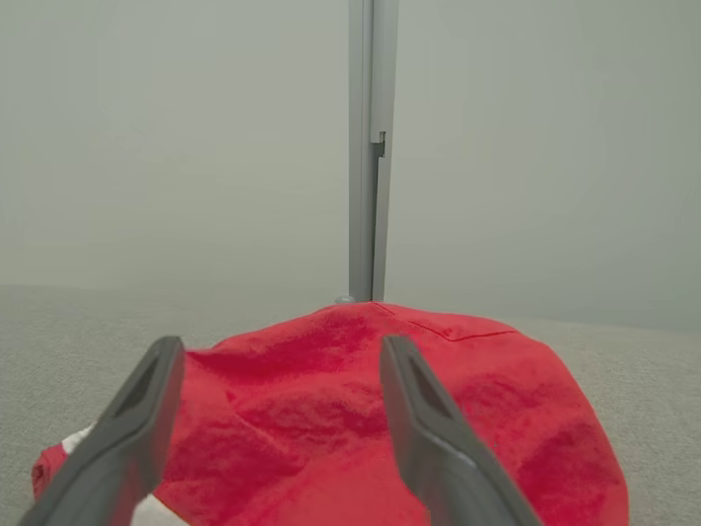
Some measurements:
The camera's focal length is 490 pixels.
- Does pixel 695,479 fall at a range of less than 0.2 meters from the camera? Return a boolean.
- false
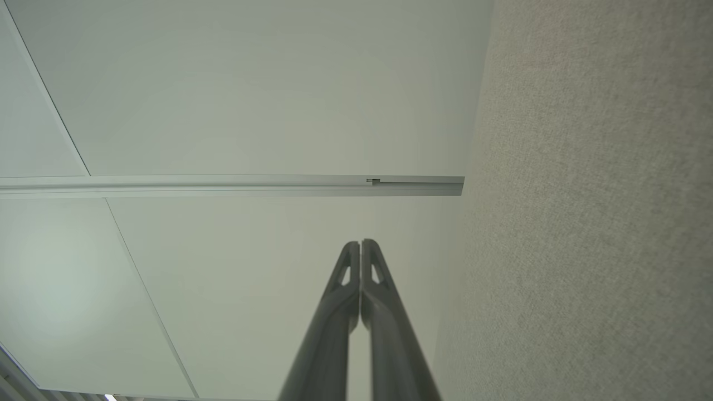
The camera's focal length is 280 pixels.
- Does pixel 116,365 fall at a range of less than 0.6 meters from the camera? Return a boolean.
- false
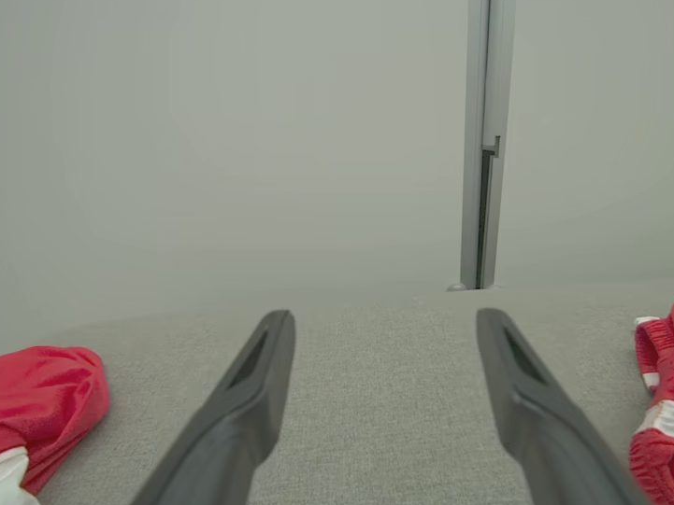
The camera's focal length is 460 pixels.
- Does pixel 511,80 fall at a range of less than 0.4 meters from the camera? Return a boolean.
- false
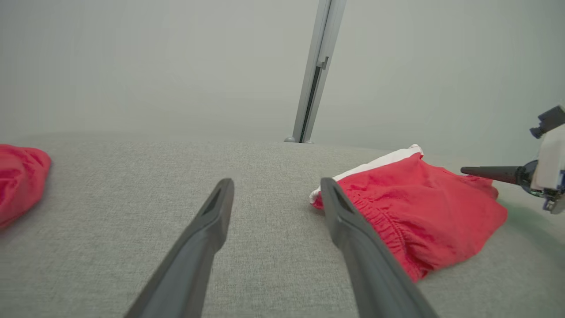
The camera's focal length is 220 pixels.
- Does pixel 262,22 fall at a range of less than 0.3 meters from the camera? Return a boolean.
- false
